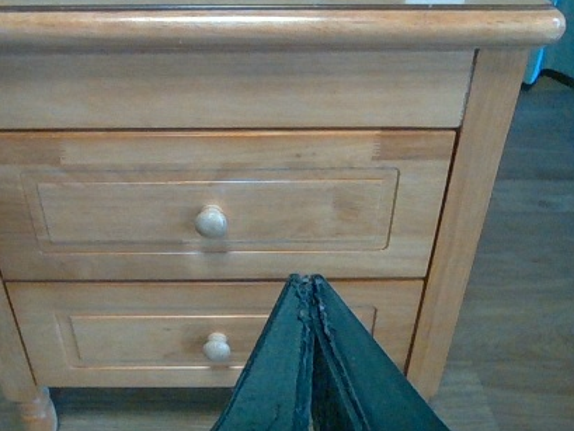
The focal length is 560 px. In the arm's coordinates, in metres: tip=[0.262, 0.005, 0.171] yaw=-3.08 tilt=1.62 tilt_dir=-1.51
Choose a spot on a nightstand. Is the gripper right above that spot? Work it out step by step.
Nightstand: at (202, 30)
Where the gripper would land: below the picture
Error right in the picture ~ -0.038 m
Error up in the picture ~ 0.281 m
Picture right, in the arm's axes = (cos(yaw), sin(yaw)) = (cos(-3.08), sin(-3.08)) = (-0.998, -0.062)
Picture up, in the arm's axes = (-sin(yaw), cos(yaw)) = (0.062, -0.998)
Move = error right * picture right + error up * picture up = -0.038 * (-0.998, -0.062) + 0.281 * (0.062, -0.998) = (0.055, -0.278) m
Target = tip + move = (0.262, 0.005) + (0.055, -0.278) = (0.317, -0.273) m
Length of the move = sqrt(0.055**2 + (-0.278)**2) = 0.283 m
Lined up (within 0.02 m)? 0.283 >= 0.02, so no
